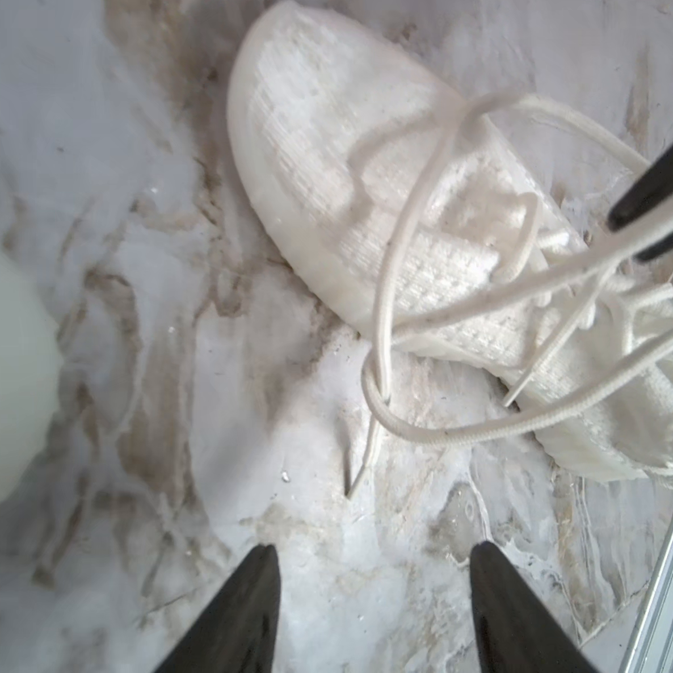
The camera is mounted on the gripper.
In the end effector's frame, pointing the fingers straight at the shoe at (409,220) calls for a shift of 1.0cm to the right and 6.9cm up.
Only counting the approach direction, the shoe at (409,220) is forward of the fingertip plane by 4.8cm.
